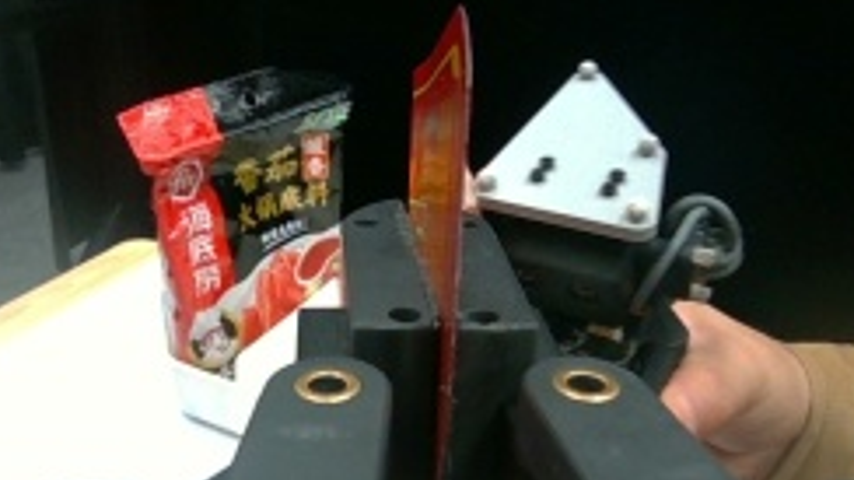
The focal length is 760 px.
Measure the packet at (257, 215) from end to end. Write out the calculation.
True span ≈ 16.0 cm
Edges: (227, 77), (280, 320)
Span in pixels = √((280 - 227)² + (320 - 77)²) = 249 px
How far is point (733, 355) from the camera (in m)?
0.27
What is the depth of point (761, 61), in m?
0.75
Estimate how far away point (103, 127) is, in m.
1.52
